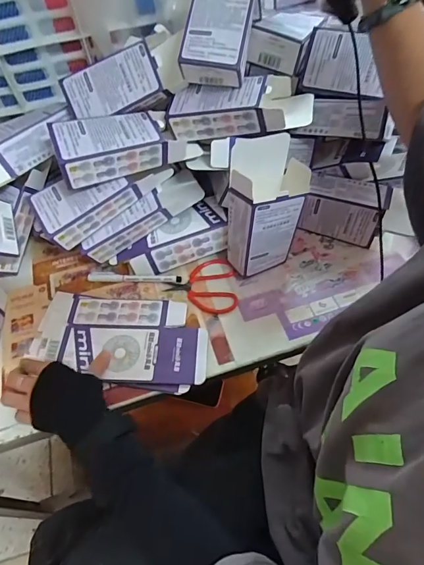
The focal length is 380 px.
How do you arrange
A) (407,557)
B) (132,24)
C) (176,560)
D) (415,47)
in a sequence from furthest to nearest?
(132,24) → (176,560) → (415,47) → (407,557)

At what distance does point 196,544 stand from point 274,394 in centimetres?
20.9

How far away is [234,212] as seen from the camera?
49.8 cm

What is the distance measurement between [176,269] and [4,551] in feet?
3.094

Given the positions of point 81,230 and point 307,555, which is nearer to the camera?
point 307,555

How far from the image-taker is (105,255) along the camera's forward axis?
552mm

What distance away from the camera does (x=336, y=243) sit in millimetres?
596

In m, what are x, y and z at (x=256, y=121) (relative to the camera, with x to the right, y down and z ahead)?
(0.058, -0.211, 0.494)

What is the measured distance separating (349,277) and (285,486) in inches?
11.67

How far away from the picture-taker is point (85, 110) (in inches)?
20.25

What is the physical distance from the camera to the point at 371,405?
275mm

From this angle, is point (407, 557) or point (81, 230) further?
point (81, 230)

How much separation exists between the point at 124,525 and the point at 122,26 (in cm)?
68.0

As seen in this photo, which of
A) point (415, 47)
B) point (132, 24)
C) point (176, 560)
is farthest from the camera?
point (132, 24)

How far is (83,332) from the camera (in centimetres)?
51.4

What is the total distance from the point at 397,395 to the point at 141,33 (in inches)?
23.18

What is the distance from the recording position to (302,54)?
51.5cm

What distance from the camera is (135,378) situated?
0.475 m

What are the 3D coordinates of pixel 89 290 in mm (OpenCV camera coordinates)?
(-182, 12, 561)

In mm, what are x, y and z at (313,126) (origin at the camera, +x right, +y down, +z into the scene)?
(138, -212, 515)

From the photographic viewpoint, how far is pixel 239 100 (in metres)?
0.486

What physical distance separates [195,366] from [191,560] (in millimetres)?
231

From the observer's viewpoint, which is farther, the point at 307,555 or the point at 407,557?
the point at 307,555
